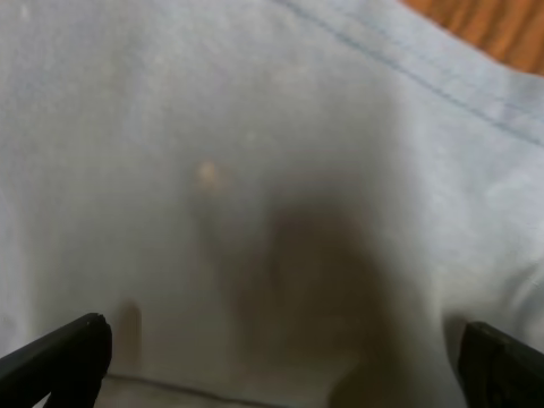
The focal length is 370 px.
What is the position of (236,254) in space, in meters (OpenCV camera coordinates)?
(-0.011, 0.015, 0.113)

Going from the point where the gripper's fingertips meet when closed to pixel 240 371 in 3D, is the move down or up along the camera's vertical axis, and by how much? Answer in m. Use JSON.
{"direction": "down", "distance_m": 0.019}

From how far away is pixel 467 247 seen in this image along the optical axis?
4.16 inches

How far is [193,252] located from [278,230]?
0.027 metres

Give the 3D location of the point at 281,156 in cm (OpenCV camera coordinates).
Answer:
(0.3, -1.4, 10.8)

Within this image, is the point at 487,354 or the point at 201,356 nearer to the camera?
the point at 487,354

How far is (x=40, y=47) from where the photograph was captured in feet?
0.368

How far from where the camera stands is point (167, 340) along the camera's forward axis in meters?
0.118

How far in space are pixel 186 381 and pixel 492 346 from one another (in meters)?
0.090

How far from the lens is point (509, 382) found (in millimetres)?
74

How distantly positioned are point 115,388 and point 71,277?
3.9 cm

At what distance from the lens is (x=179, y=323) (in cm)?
11.7

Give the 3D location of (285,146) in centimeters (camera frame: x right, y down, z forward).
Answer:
(0.4, -1.7, 10.8)

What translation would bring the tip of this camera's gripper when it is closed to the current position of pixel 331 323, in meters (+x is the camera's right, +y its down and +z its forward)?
(0.015, 0.003, 0.017)

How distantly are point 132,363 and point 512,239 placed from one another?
0.124 m

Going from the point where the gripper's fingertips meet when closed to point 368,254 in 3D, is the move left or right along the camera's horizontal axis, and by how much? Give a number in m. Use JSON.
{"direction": "right", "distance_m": 0.026}

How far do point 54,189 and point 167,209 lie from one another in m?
0.036

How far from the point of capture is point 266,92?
10.7cm

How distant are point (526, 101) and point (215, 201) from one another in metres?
0.093

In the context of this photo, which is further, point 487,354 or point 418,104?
point 418,104

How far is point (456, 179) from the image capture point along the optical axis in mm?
104

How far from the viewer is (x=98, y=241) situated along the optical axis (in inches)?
4.59

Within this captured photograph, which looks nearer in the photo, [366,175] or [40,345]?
[40,345]

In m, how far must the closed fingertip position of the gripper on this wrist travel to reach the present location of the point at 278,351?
0.023

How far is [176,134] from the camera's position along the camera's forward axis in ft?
0.363
